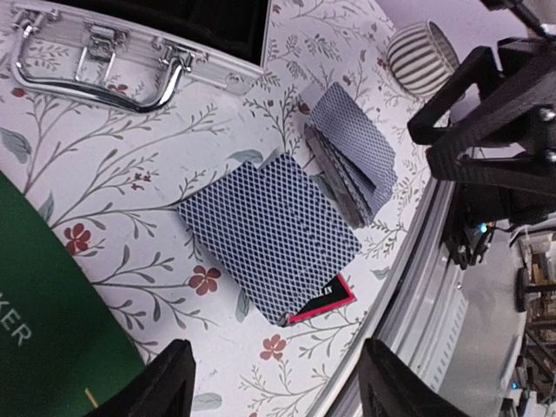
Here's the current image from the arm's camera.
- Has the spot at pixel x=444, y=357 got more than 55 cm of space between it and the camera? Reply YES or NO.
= NO
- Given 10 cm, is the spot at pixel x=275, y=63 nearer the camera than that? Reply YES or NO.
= NO
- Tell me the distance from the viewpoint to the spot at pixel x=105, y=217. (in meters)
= 0.137
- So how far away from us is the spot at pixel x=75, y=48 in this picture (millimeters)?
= 138
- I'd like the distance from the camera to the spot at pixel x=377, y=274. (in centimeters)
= 23.9
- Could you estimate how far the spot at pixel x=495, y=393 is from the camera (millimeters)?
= 383
